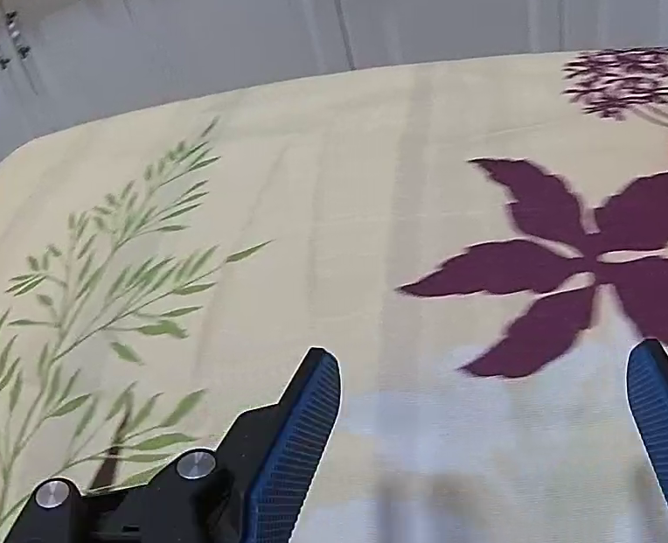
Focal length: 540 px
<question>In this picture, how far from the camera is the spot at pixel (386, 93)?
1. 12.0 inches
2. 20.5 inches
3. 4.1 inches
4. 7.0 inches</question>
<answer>1. 12.0 inches</answer>
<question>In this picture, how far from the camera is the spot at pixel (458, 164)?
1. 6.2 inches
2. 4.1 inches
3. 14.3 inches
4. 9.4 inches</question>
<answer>4. 9.4 inches</answer>
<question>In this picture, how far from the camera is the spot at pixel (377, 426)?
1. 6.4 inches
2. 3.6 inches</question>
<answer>1. 6.4 inches</answer>
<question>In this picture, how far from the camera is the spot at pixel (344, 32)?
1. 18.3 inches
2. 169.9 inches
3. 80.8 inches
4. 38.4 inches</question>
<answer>4. 38.4 inches</answer>
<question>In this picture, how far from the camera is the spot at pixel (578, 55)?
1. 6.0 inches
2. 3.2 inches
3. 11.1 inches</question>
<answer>3. 11.1 inches</answer>
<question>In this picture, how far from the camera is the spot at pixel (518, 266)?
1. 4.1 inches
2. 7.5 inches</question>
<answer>2. 7.5 inches</answer>
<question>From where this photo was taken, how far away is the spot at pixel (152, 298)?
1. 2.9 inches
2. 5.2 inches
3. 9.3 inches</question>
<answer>3. 9.3 inches</answer>
